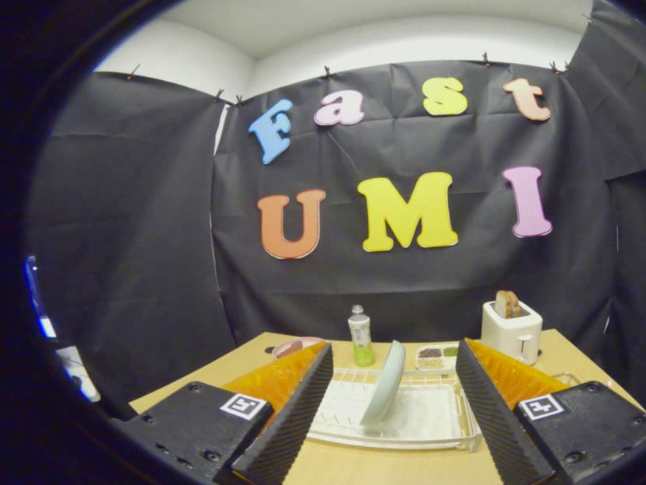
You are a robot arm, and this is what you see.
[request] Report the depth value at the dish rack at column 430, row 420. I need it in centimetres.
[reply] It's about 33.2 centimetres away.
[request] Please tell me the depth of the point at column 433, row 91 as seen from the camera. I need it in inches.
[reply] I'd say 32.2 inches.
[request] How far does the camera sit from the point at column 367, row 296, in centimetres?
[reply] It's 91.0 centimetres away.
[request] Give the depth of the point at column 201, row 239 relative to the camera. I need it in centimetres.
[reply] 107.7 centimetres from the camera.
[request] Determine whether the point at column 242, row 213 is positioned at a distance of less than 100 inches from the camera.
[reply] yes
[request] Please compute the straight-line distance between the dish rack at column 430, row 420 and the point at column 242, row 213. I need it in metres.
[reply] Best guess: 1.102 metres.
